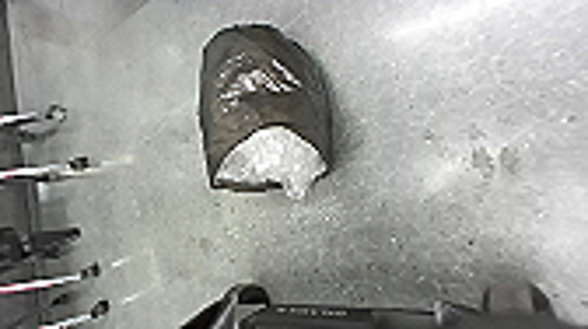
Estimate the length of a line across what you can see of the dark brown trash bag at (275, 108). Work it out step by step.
True span ≈ 24.2 cm
Endpoints: (201, 108), (327, 108)
Apparent span = 327 - 201 = 126 px
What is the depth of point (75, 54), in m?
1.45
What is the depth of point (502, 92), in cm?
51.3
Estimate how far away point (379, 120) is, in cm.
62.8
